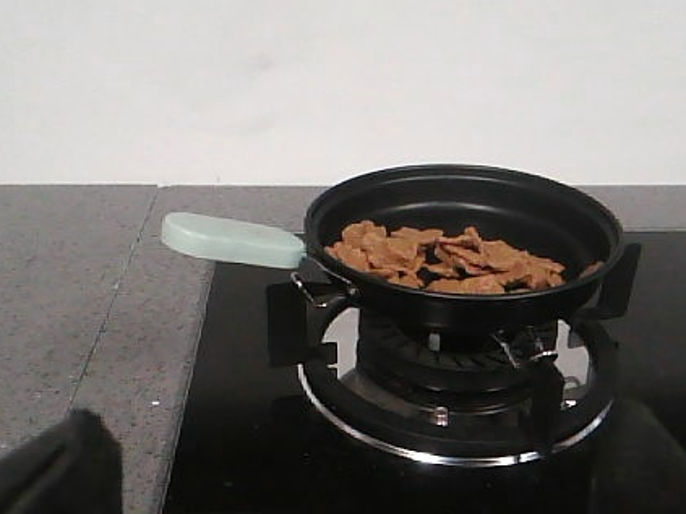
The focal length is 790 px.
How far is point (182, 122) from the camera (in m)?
0.646
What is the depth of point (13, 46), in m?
0.604
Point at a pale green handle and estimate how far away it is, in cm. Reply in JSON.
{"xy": [203, 237], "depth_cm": 32.8}
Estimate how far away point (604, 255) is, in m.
0.413
